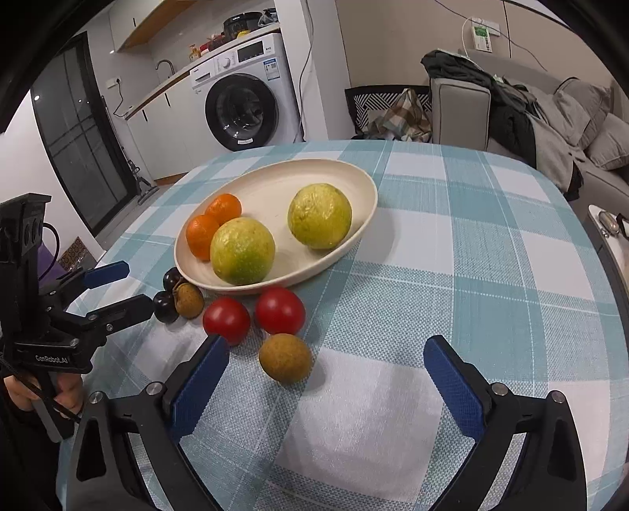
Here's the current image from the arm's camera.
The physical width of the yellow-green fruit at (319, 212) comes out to 5.1cm.
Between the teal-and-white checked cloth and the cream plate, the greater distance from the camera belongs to the cream plate.
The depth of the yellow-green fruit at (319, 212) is 17.6cm.
